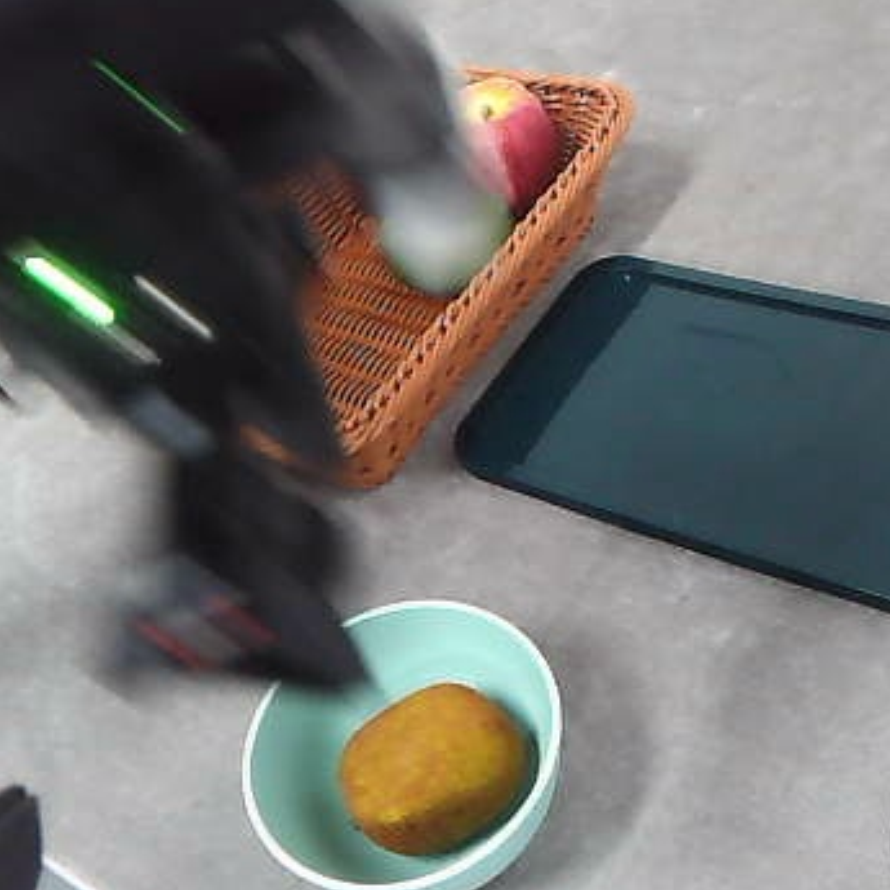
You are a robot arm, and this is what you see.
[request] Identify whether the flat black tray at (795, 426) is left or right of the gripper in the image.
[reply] right
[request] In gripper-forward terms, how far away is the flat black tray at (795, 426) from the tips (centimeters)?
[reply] 41.2
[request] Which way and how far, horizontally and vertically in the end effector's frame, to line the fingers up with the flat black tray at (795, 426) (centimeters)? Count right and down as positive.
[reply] 15.0, 7.2
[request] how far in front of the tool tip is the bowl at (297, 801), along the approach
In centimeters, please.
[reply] 27.3
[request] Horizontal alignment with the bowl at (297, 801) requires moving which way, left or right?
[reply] left
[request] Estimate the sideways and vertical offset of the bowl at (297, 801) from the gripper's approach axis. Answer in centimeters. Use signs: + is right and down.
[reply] -6.5, 18.0
